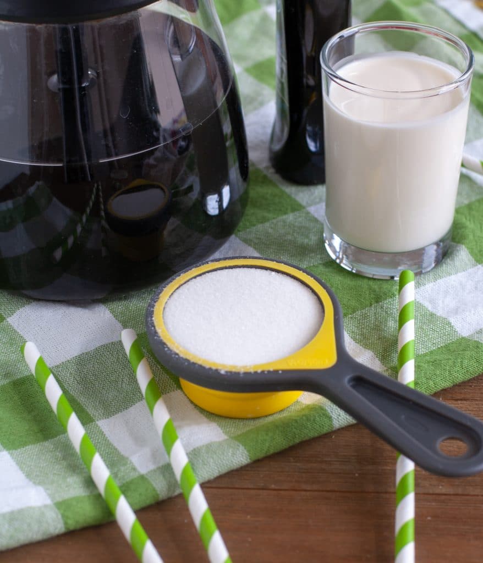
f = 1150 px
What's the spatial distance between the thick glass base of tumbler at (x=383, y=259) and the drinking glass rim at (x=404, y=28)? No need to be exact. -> Approximately 10 centimetres
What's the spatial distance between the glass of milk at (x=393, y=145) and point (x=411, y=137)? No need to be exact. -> Approximately 1 centimetre
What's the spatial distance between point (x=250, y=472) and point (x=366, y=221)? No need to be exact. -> Approximately 13 centimetres
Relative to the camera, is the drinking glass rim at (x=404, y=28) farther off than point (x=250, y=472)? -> Yes
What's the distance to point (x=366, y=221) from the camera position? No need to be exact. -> Approximately 52 centimetres
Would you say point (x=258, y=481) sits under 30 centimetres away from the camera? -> No
